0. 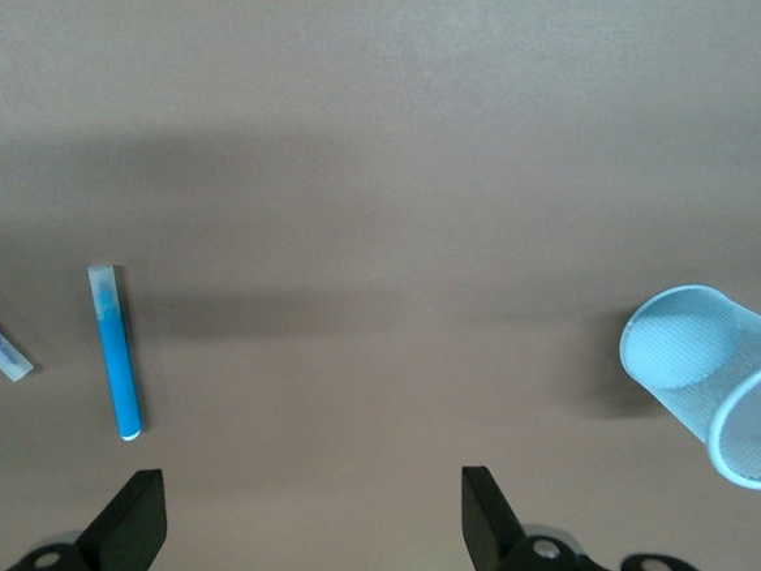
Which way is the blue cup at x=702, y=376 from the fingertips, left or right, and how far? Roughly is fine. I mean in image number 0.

Right by 22 centimeters

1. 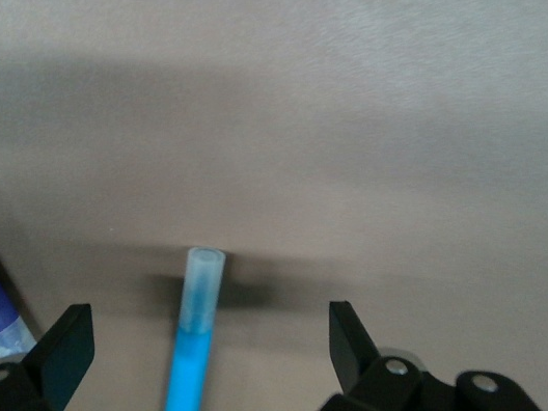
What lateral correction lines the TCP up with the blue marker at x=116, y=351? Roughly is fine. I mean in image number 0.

Left by 14 centimeters

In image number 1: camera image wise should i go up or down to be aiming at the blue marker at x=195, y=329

Down

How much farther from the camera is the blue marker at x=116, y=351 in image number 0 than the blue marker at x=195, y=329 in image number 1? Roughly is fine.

16 centimeters

